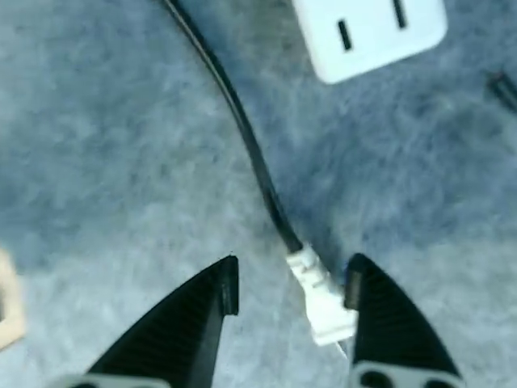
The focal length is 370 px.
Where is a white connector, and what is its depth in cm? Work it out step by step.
Position in the image: (333, 322)
Edges: (307, 244), (340, 340)
Span in pixels = √((340 − 307)² + (340 − 244)²) = 102 px
Physical span ≈ 4.0 cm
Distance = focal length × physical span / span in pixels = 370 × 4.0 / 102 = 14.5 cm
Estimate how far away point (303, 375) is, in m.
0.18
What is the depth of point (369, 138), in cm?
13.0
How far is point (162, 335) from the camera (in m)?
0.09
